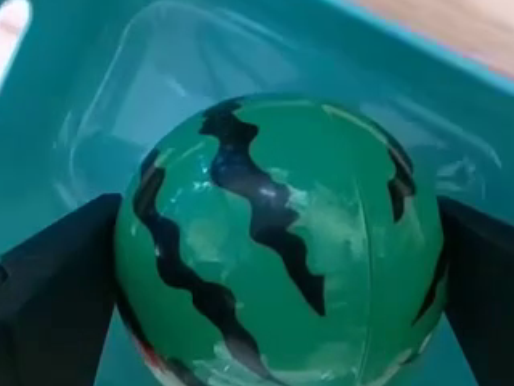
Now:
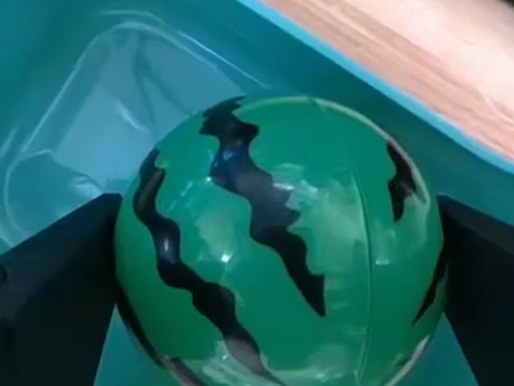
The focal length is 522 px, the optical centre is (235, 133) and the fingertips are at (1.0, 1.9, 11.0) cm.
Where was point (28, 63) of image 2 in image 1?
[76, 48]
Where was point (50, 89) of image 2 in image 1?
[100, 69]
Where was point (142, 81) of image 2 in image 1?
[184, 53]
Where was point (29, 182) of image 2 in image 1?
[91, 156]
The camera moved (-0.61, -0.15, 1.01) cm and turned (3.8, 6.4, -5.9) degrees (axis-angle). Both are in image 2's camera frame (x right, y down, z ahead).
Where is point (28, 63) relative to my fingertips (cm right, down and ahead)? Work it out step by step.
Same point in image 1: (76, 48)
Lens distortion: small
Without the rotation = (76, 48) rotated by (-3.8, -6.4, 5.9) degrees = (20, 61)
Parallax in x = 20 - 28 = -8 px, too small to triangulate
Estimated depth ~ 14.3 cm
Right of the camera = (x - centre x) * depth / focal length = (28 - 235) * 14.3 / 522 = -5.7 cm
Down from the camera = (y - centre y) * depth / focal length = (63 - 133) * 14.3 / 522 = -1.9 cm
Offset = (right, down, depth) - fingertips = (-5.7, -1.9, 14.3) - (1.0, 1.9, 11.0) = (-6.7, -3.8, 3.3) cm
Between the fingers? no
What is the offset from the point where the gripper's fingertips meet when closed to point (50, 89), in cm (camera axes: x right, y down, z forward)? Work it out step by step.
Same point in image 1: (100, 69)
Lens distortion: small
Without the rotation = (100, 69) rotated by (-3.8, -6.4, 5.9) degrees = (43, 85)
Parallax in x = 43 - 50 = -7 px, too small to triangulate
Estimated depth ~ 15.2 cm
Right of the camera = (x - centre x) * depth / focal length = (50 - 235) * 15.2 / 522 = -5.4 cm
Down from the camera = (y - centre y) * depth / focal length = (89 - 133) * 15.2 / 522 = -1.3 cm
Offset = (right, down, depth) - fingertips = (-5.4, -1.3, 15.2) - (1.0, 1.9, 11.0) = (-6.4, -3.2, 4.2) cm
Between the fingers? no
